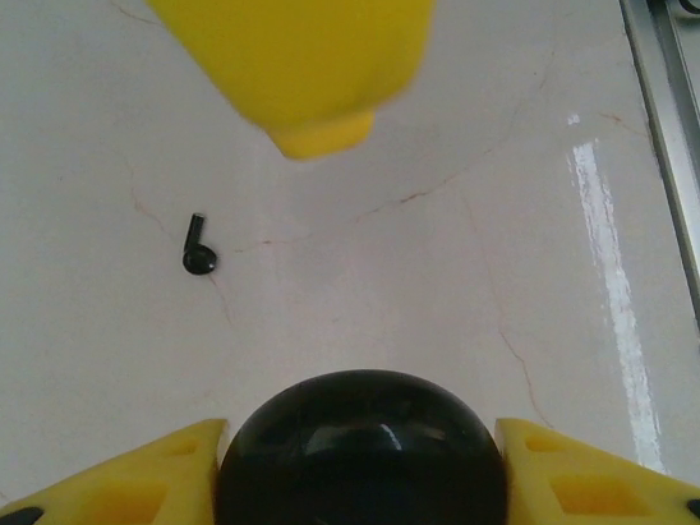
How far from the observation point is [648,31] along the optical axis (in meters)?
0.246

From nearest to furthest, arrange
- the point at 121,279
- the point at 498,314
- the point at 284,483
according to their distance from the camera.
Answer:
the point at 284,483 < the point at 498,314 < the point at 121,279

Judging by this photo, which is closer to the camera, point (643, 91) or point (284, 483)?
point (284, 483)

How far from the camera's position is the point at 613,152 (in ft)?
0.785

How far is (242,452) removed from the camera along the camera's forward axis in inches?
3.01

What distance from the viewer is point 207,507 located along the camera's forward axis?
0.070 m

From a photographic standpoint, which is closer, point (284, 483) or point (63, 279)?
point (284, 483)

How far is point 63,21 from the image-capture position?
301mm

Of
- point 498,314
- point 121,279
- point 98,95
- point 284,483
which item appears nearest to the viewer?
point 284,483

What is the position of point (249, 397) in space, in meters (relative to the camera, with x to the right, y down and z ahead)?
(-0.049, 0.067, 0.247)

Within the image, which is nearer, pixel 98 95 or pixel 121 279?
pixel 121 279

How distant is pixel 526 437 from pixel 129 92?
0.286 meters

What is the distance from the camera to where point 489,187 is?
0.806 feet

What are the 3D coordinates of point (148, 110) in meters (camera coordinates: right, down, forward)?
(-0.113, -0.085, 0.282)

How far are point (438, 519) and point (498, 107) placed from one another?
0.728 ft

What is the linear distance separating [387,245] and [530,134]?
3.54 inches

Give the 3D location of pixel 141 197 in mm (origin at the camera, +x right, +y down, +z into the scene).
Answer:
(-114, -35, 274)

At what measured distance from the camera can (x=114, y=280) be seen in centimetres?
26.8

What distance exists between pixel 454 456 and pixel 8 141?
0.324 m

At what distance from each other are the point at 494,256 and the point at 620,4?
0.476 ft

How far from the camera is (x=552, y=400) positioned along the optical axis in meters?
0.226

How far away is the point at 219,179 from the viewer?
26.8 centimetres
